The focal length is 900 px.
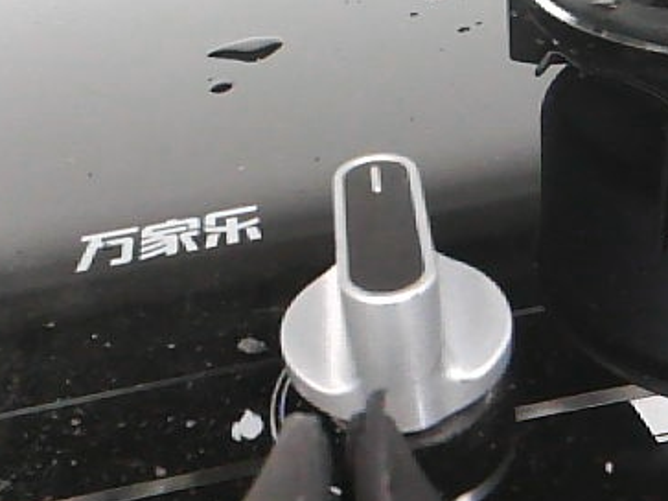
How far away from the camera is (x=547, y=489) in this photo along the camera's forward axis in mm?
153

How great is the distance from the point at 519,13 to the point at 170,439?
0.208 metres

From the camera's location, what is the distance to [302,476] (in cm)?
9.4

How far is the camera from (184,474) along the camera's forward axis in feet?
0.544

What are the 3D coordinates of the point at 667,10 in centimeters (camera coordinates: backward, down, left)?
(-27.4, -7.3, -10.1)

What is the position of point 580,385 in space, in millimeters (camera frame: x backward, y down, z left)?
(-172, 25, -46)

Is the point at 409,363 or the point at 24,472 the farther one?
the point at 24,472

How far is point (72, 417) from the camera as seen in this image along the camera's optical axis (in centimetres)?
18.3

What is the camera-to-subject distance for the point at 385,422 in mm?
110

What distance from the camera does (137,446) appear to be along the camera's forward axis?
0.569ft

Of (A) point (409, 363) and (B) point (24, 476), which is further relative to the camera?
(B) point (24, 476)

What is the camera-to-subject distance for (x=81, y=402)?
0.186 metres

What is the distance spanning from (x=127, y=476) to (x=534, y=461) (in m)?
0.073

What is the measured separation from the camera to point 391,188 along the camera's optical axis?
160 mm

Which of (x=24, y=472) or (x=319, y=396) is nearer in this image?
(x=319, y=396)
